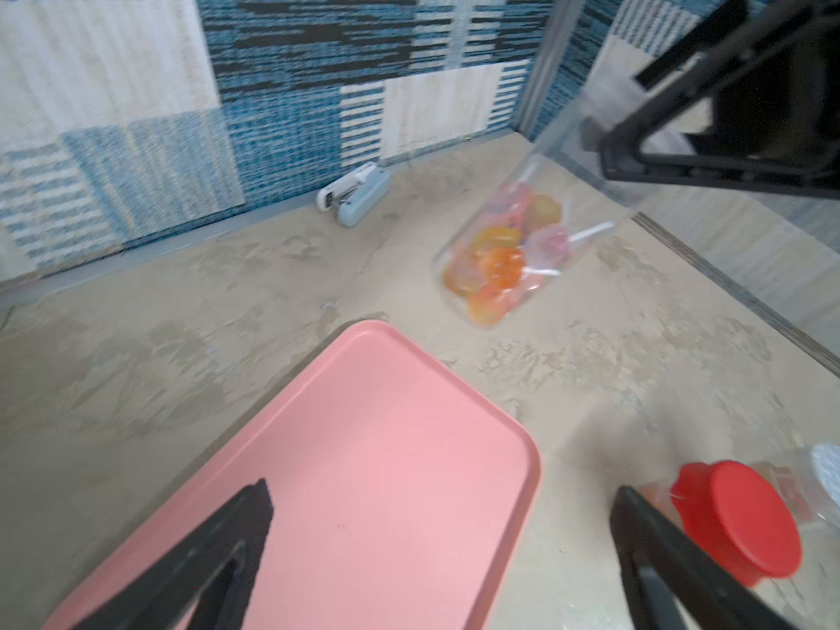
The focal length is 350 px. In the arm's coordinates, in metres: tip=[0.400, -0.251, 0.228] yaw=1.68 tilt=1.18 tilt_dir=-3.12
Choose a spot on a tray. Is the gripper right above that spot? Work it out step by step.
Tray: pixel (368, 436)
Spot straight below the gripper: (383, 577)
Offset right in the image ≈ -0.022 m
Offset up in the image ≈ 0.091 m
Image right, in the arm's axes = (cos(yaw), sin(yaw)) = (cos(1.68), sin(1.68)) = (-0.109, 0.994)
Image up, in the arm's axes = (-sin(yaw), cos(yaw)) = (-0.994, -0.109)
Move = offset right * image right + offset up * image up = -0.022 * (-0.109, 0.994) + 0.091 * (-0.994, -0.109) = (-0.088, -0.032) m
Target = tip + move = (0.400, -0.251) + (-0.088, -0.032) = (0.312, -0.283) m
Length of the move = sqrt((-0.088)^2 + (-0.032)^2) = 0.094 m
Lined up (within 0.02 m)? 0.094 >= 0.02, so no
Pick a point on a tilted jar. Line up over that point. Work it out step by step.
Tilted jar: pixel (532, 240)
Spot straight below the gripper: (383, 577)
Offset right in the image ≈ 0.048 m
Offset up in the image ≈ 0.114 m
Image right, in the arm's axes = (cos(yaw), sin(yaw)) = (cos(1.68), sin(1.68)) = (-0.109, 0.994)
Image up, in the arm's axes = (-sin(yaw), cos(yaw)) = (-0.994, -0.109)
Move = offset right * image right + offset up * image up = 0.048 * (-0.109, 0.994) + 0.114 * (-0.994, -0.109) = (-0.119, 0.035) m
Target = tip + move = (0.400, -0.251) + (-0.119, 0.035) = (0.281, -0.216) m
Length of the move = sqrt((-0.119)^2 + 0.035^2) = 0.124 m
Lined up to begin with (within 0.02 m)? 0.124 >= 0.02, so no
